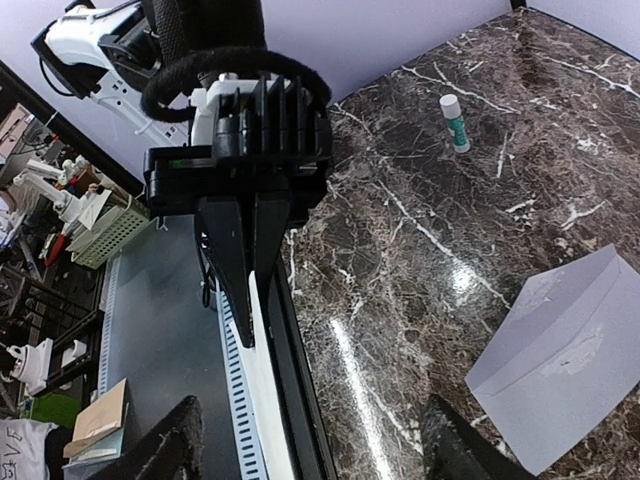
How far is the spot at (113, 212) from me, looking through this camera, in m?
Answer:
approx. 0.728 m
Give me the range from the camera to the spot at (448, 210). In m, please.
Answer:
approx. 0.410 m
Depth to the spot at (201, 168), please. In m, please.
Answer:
approx. 0.158 m
